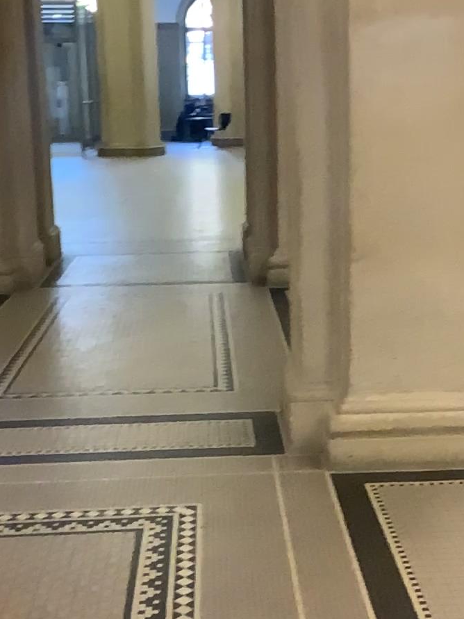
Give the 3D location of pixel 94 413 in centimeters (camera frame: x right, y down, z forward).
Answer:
(-60, 46, 492)

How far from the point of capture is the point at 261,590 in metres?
3.32

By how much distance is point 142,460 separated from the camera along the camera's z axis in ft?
14.7

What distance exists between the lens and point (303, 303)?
4671 mm

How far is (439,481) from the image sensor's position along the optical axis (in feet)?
13.7

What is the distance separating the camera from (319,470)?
4.31 meters

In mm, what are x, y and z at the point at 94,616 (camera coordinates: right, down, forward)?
(-389, 877, 3195)

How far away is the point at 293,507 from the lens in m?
3.96

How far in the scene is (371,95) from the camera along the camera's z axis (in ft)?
13.7

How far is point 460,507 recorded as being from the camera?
12.9ft

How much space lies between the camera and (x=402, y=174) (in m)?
4.22
